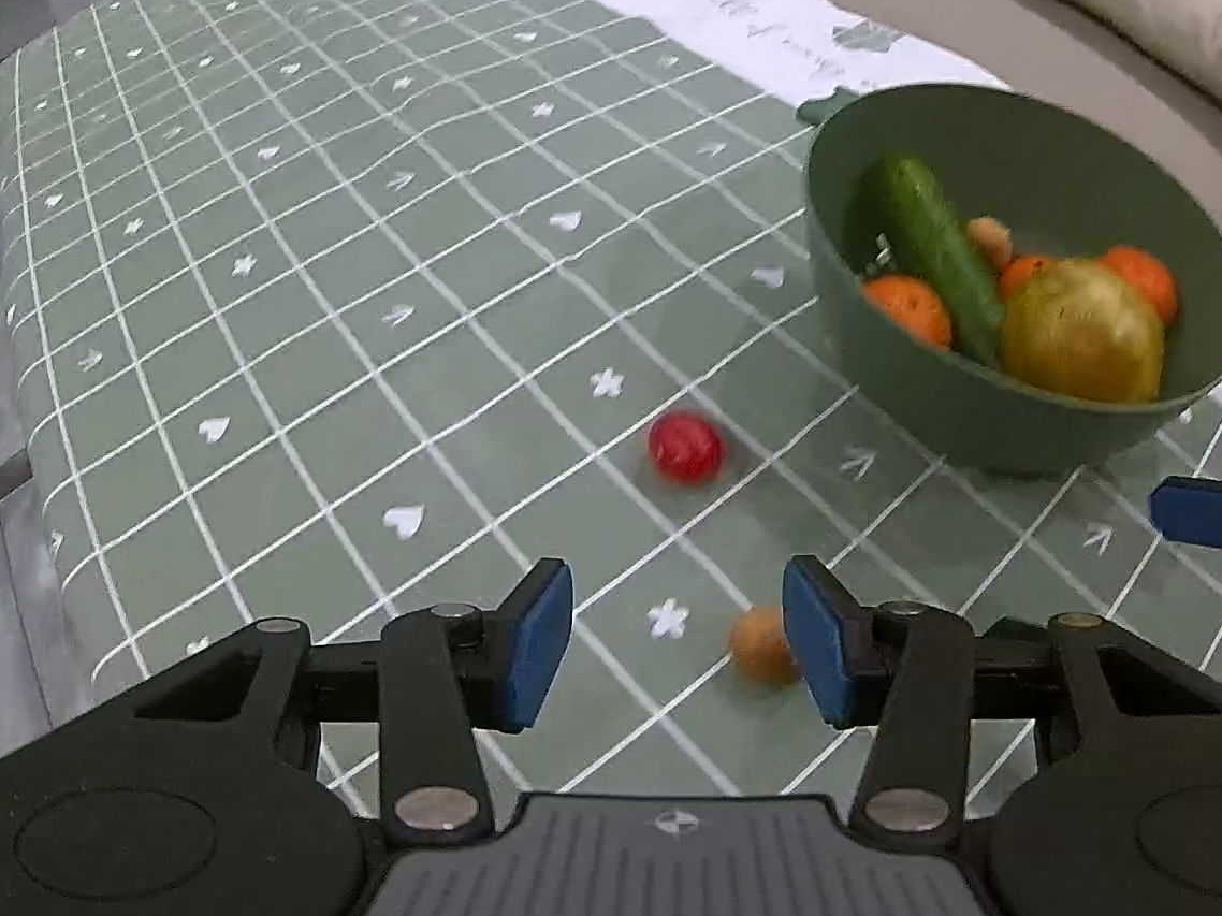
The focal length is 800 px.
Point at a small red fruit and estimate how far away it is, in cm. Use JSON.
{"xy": [684, 446], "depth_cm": 29.2}
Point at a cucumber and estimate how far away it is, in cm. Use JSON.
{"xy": [934, 242], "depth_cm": 32.7}
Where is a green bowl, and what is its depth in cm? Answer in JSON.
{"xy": [928, 400], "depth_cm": 26.9}
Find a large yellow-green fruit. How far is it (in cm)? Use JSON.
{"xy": [1082, 330], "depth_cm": 24.6}
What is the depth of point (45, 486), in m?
0.286
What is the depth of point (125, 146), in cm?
45.3
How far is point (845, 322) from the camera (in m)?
0.287
